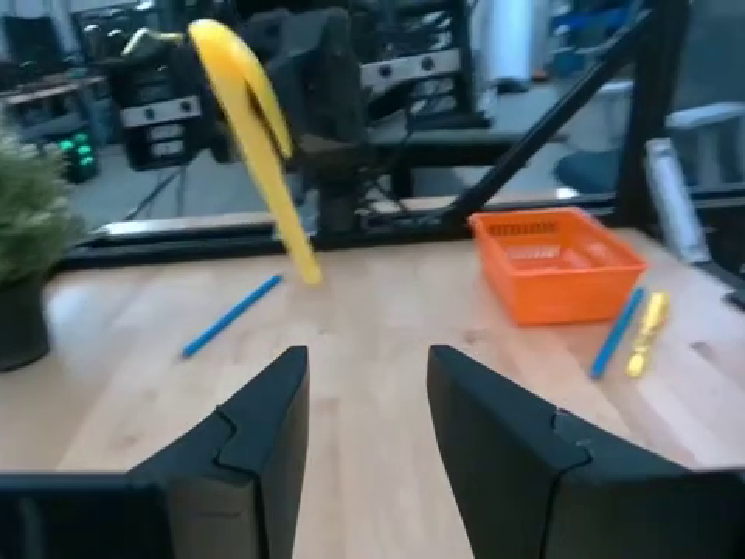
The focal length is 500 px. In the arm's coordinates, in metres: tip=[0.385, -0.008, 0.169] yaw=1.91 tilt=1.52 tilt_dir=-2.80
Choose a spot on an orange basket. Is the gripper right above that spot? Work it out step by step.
Orange basket: pixel (576, 288)
Going straight down, the gripper lands: below the image
Gap right in the image ≈ 0.187 m
Gap up in the image ≈ 0.288 m
Image right, in the arm's axes = (cos(yaw), sin(yaw)) = (cos(1.91), sin(1.91)) = (-0.333, 0.943)
Image up, in the arm's axes = (-sin(yaw), cos(yaw)) = (-0.943, -0.333)
Move = gap right × image right + gap up × image up = 0.187 × (-0.333, 0.943) + 0.288 × (-0.943, -0.333) = (-0.334, 0.080) m
New position = tip + move = (0.385, -0.008) + (-0.334, 0.080) = (0.051, 0.072) m
Distance to move = √((-0.334)² + 0.080²) = 0.343 m
Lined up (within 0.02 m)? 0.343 ≥ 0.02, so no
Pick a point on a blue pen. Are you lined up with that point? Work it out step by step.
Blue pen: pixel (272, 281)
Going straight down, the gripper lands: below the image
Gap right in the image ≈ -0.084 m
Gap up in the image ≈ 0.418 m
Image right, in the arm's axes = (cos(yaw), sin(yaw)) = (cos(1.91), sin(1.91)) = (-0.333, 0.943)
Image up, in the arm's axes = (-sin(yaw), cos(yaw)) = (-0.943, -0.333)
Move = gap right × image right + gap up × image up = -0.084 × (-0.333, 0.943) + 0.418 × (-0.943, -0.333) = (-0.366, -0.218) m
New position = tip + move = (0.385, -0.008) + (-0.366, -0.218) = (0.019, -0.226) m
Distance to move = √((-0.366)² + (-0.218)²) = 0.426 m
Lined up (within 0.02 m)? 0.426 ≥ 0.02, so no
